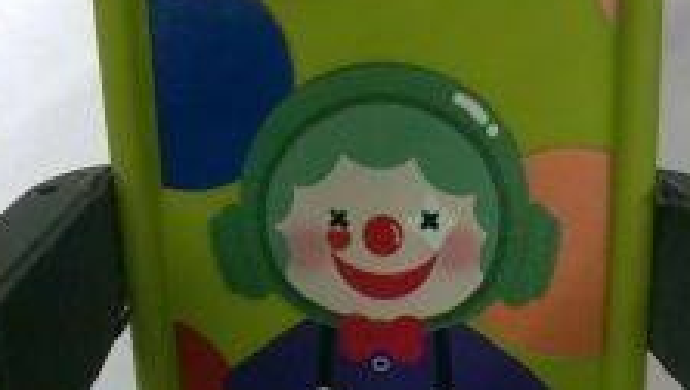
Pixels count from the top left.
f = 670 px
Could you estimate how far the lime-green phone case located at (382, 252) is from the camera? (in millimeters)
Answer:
about 90 mm
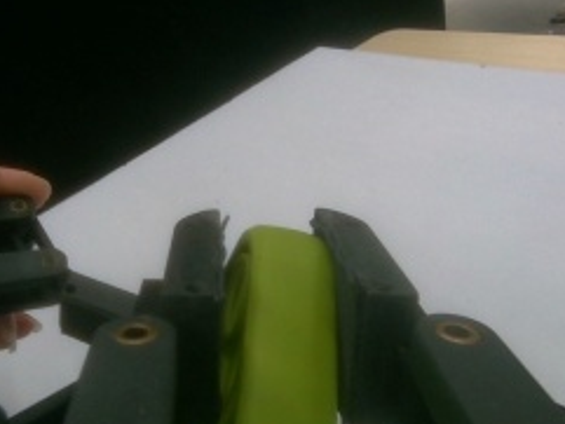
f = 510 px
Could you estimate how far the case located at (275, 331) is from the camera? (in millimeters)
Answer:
about 79 mm
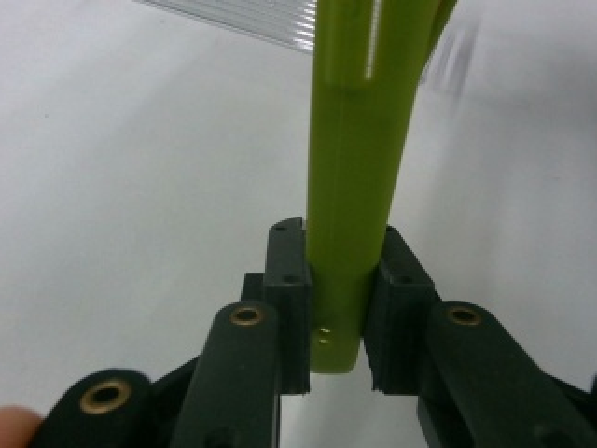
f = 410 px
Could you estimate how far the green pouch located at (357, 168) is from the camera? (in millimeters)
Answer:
about 70 mm
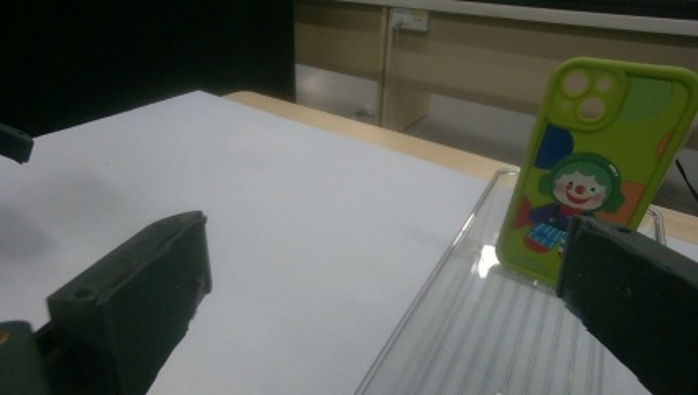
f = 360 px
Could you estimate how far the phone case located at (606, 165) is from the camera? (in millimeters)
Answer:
about 222 mm
